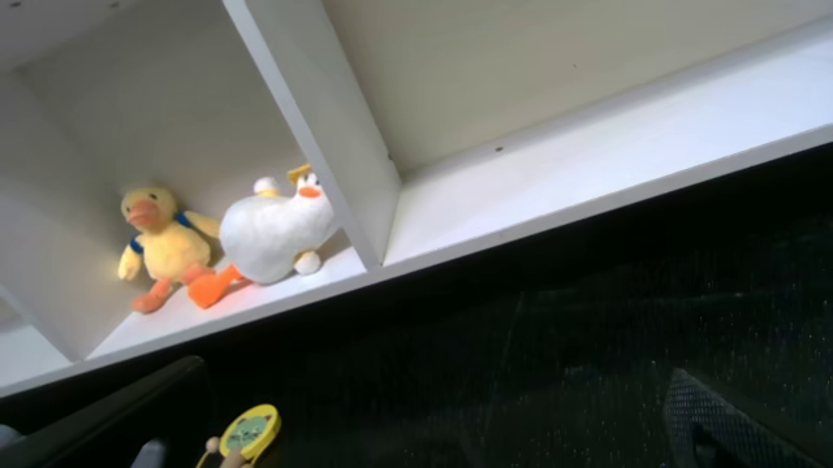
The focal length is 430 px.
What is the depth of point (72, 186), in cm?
43.6
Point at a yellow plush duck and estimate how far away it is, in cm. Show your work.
Position in the image: (175, 248)
Edge pixels: (165, 302), (171, 194)
Size in pixels = sqrt((171 - 165)^2 + (302 - 194)^2) = 108 px
True size ≈ 11.5 cm
Distance from the camera = focal length * true size / size in pixels = 430 * 11.5 / 108 = 45.8 cm
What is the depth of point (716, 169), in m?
0.268
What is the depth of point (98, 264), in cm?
44.2
